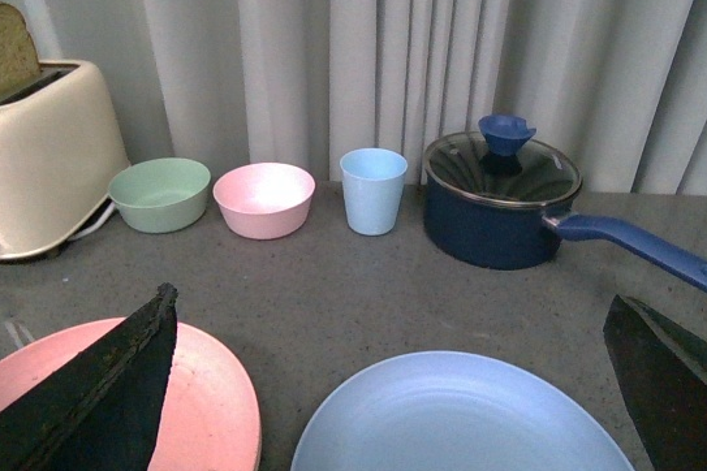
Measured left/right from the fingertips, the pink plate seen at <208, 409> sits 10.8 centimeters to the left.
The left-right offset of the light blue plate seen at <461, 436> with respect to the end effector is 7.7 centimeters to the right.
The up/down offset of the pink plate seen at <208, 409> from the tool axis, in the gripper's frame, is 25.7 centimeters down.
The fingertips would come level with the light blue plate seen at <461, 436> after a forward move of 16.0 centimeters.
